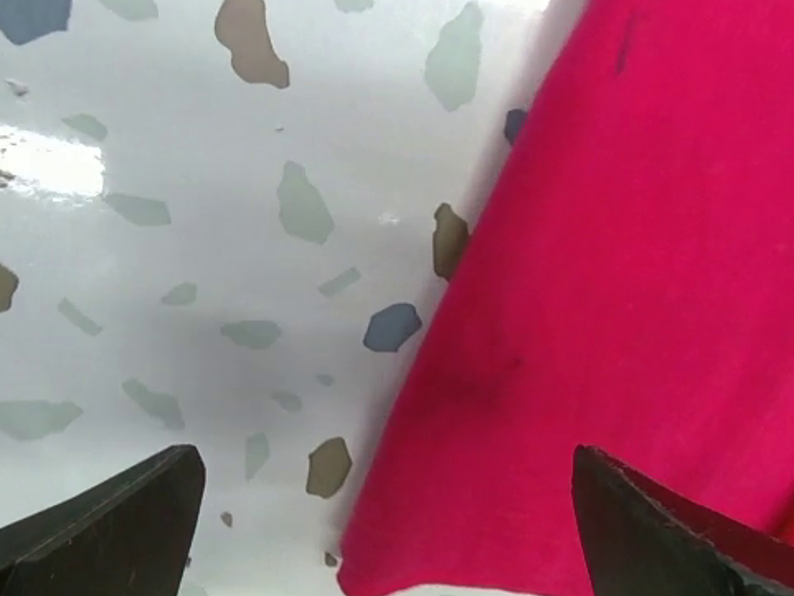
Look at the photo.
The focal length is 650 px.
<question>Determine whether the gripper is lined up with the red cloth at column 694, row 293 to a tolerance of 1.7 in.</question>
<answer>nope</answer>
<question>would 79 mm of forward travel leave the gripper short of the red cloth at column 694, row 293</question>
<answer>nope</answer>
